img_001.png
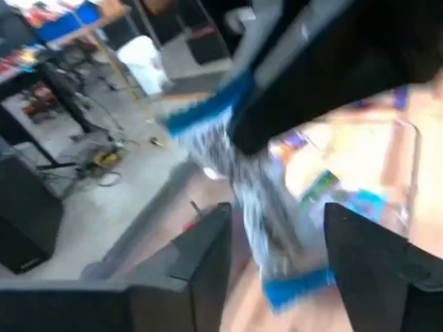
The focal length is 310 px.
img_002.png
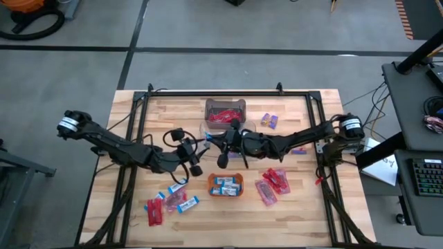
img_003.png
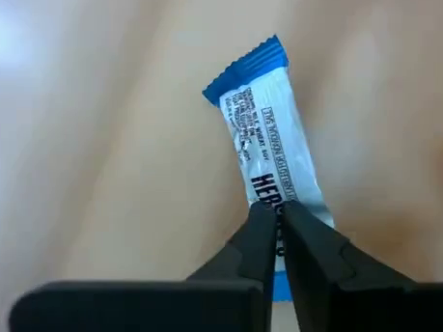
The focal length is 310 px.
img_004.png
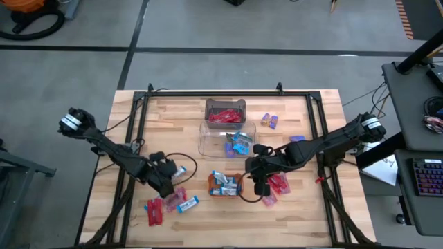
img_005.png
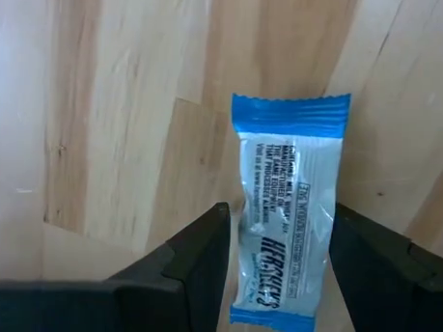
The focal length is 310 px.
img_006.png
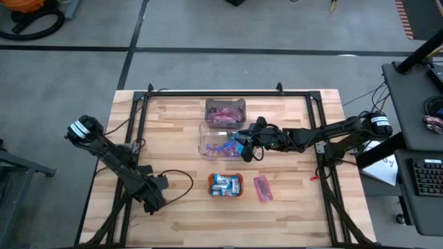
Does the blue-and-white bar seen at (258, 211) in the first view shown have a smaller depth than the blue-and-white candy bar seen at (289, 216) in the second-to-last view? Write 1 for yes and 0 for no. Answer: 0
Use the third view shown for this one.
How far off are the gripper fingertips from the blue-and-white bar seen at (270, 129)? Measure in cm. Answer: 3.0
